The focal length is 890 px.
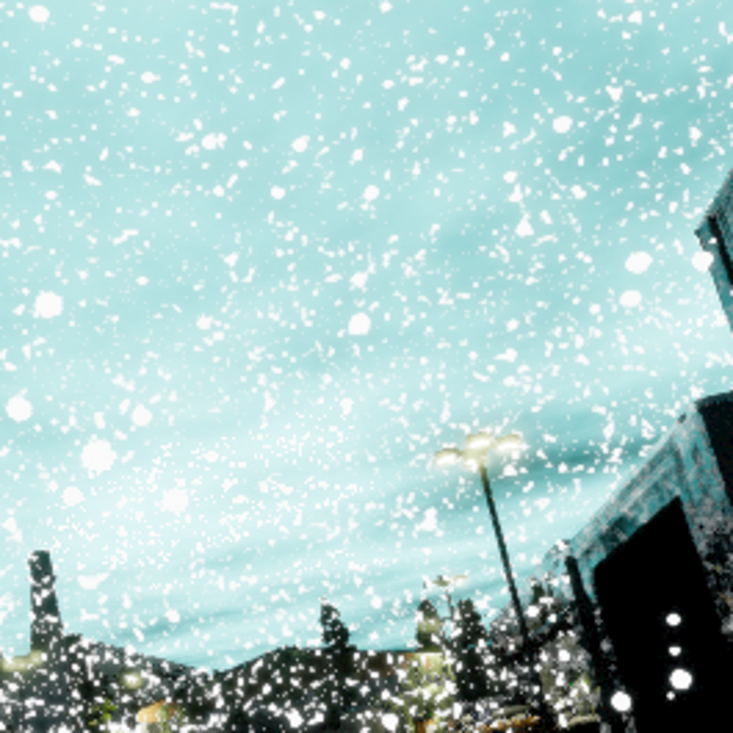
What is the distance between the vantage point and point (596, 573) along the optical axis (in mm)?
15429

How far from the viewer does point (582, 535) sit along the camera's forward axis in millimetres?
14859

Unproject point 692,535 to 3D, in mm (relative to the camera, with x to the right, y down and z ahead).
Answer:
(3687, 2053, 10674)

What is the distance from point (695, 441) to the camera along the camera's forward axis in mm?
9552

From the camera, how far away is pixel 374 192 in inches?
392

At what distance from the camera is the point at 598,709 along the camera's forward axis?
52.8ft

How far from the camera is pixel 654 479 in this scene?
38.3ft

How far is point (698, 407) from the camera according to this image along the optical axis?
9.31m

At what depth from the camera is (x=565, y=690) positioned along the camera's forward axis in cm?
5835

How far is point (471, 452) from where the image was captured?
87.4ft
